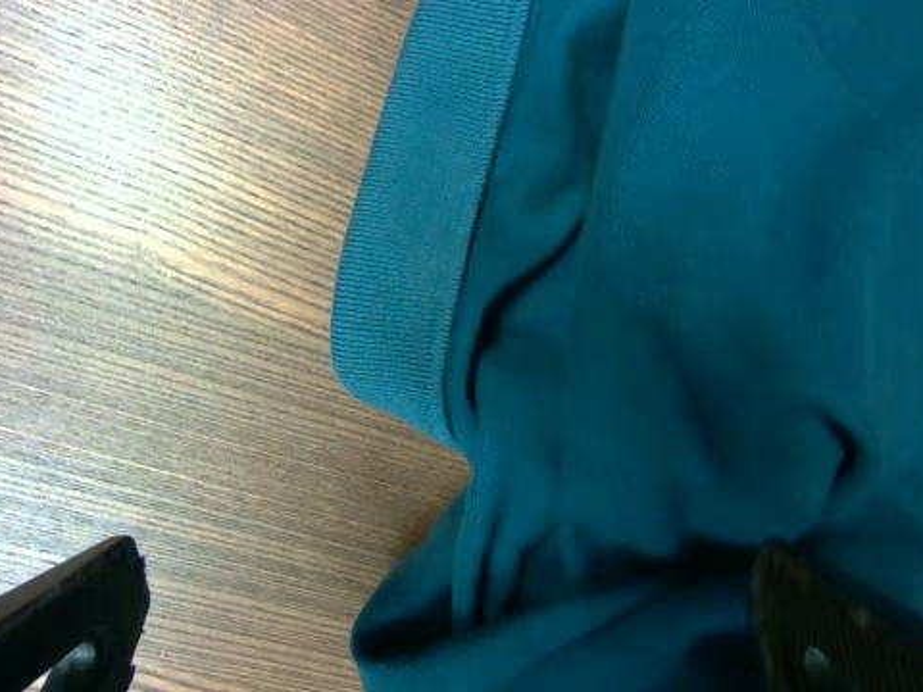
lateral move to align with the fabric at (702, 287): right: 6.0 cm
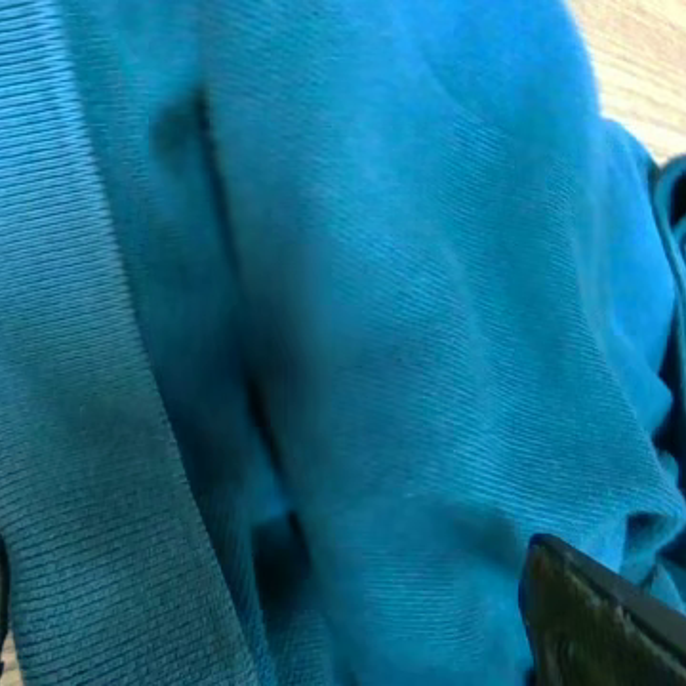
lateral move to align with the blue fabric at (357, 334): right: 1.6 cm
